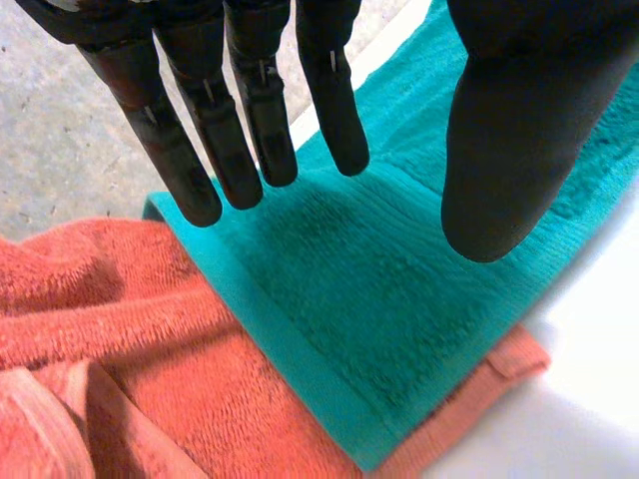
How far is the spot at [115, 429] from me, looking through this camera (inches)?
5.8 in
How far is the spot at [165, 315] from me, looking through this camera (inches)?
6.9 in
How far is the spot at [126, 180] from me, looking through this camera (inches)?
22.0 in
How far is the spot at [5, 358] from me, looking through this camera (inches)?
5.6 in
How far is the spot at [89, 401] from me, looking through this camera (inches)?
5.6 in
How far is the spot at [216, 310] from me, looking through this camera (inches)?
7.3 in
